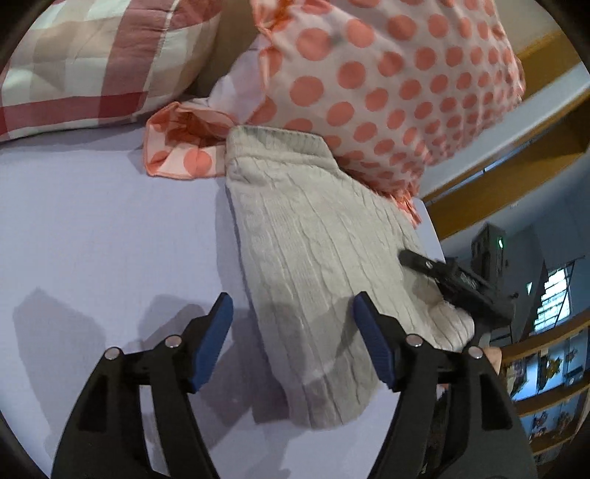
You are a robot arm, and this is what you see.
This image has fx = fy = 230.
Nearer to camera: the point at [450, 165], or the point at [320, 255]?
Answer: point at [320, 255]
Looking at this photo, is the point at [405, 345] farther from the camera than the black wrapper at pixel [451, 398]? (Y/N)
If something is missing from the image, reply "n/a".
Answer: n/a
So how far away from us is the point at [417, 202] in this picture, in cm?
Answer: 55.6
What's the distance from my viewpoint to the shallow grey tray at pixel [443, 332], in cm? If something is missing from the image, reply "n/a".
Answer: n/a
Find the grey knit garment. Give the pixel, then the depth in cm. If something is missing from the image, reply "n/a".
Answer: [313, 265], 14.6 centimetres
